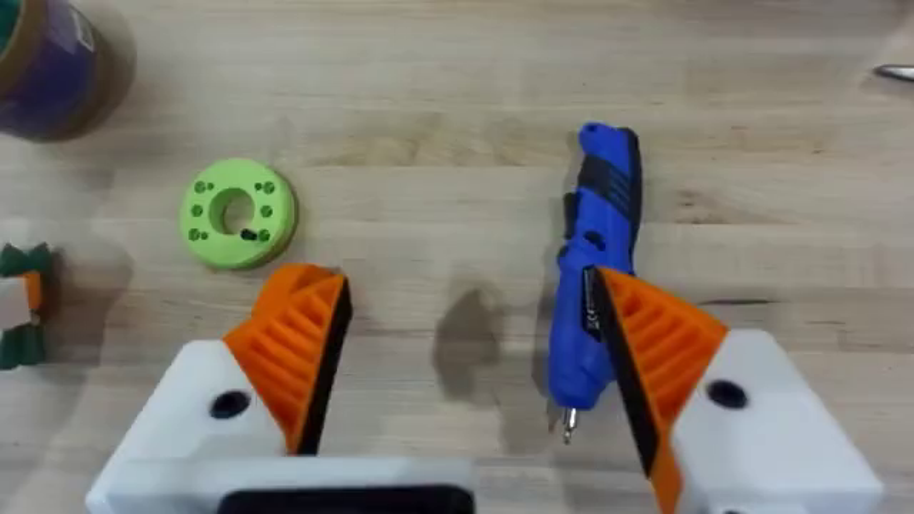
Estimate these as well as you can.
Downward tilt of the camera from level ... 80 deg
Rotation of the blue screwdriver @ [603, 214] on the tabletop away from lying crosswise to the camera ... 82 deg
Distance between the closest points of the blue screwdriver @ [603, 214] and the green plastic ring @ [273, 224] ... 20.5 centimeters
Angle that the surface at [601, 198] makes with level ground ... 11 deg
